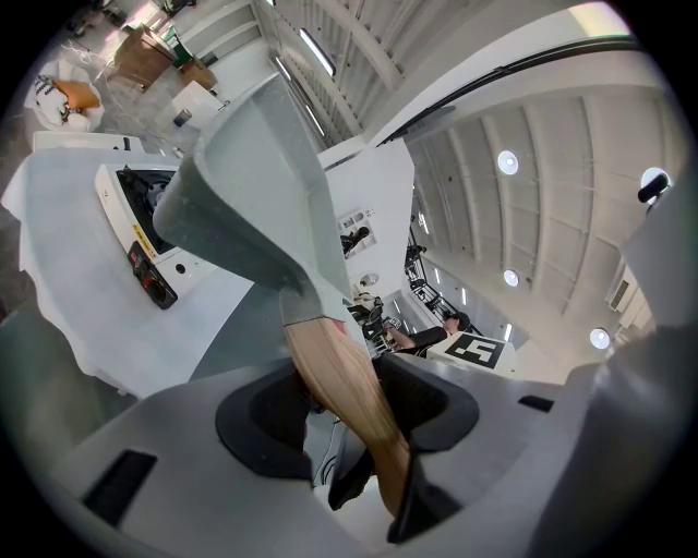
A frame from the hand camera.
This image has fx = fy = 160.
Camera distance of the surface at (426, 203)? Say it as you would aloud. -> Twenty-three feet.
Length of the straight line joining the surface at (470, 178) and the surface at (419, 135)? Say it as you would aloud. -> Eight feet.
Tell me which of the surface at (377, 221) and the surface at (436, 214) is more distant from the lens. -> The surface at (436, 214).
Need the farther of the surface at (440, 207) and the surface at (419, 135) from the camera. -> The surface at (440, 207).
